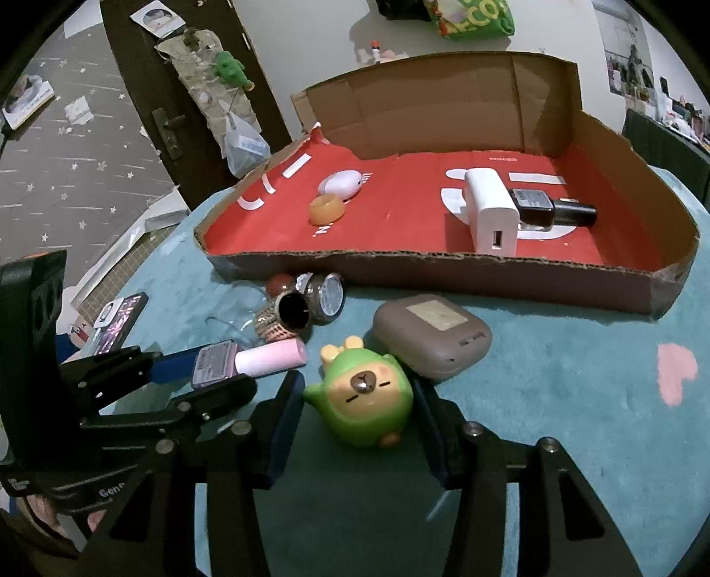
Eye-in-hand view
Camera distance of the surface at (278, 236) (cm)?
25.4 cm.
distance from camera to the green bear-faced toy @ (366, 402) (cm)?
9.6 cm.
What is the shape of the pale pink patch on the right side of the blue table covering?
A heart shape.
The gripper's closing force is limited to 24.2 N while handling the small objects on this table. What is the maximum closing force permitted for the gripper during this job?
24.2 N.
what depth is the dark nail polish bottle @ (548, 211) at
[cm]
15.2 cm.
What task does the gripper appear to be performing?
The gripper appears to be picking up a small green toy from the table.
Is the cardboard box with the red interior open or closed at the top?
The cardboard box is open at the top.
